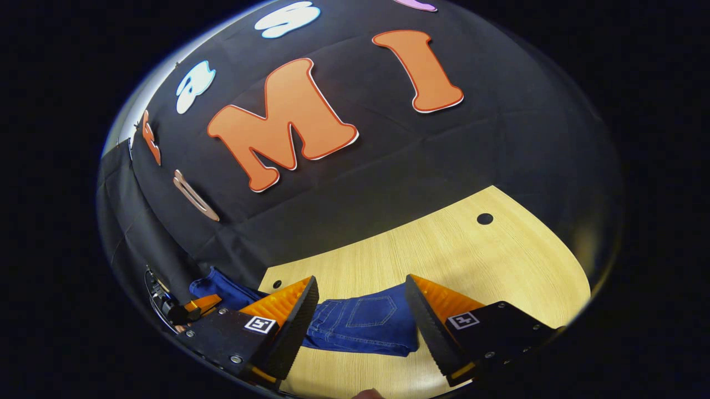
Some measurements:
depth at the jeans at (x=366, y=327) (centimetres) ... 30
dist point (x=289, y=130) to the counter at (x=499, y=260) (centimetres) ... 61
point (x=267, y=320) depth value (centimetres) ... 7
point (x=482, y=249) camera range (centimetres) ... 35
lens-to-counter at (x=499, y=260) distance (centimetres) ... 30
